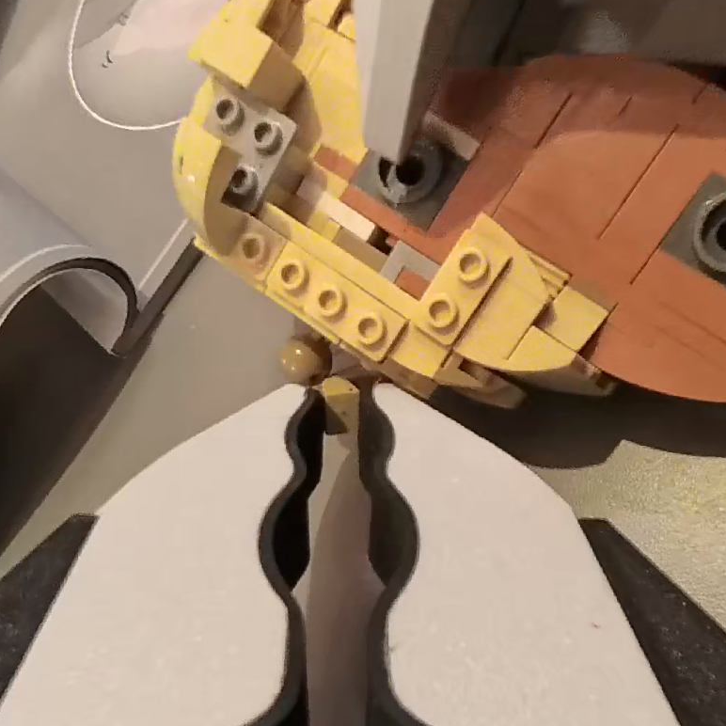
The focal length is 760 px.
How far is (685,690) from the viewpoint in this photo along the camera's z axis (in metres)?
0.070

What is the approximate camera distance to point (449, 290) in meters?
0.120

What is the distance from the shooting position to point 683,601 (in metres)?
0.081

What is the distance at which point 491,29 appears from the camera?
133 mm

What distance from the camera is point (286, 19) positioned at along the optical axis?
134 millimetres

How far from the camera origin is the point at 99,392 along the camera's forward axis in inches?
7.89

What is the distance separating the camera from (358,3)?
116 millimetres

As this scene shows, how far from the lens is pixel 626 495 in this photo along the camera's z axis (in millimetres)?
131

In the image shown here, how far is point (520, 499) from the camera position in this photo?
0.318ft

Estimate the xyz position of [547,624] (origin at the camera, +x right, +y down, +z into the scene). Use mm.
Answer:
(19, 28, 77)

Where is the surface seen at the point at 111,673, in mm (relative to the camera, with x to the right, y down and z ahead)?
(-24, 31, 70)
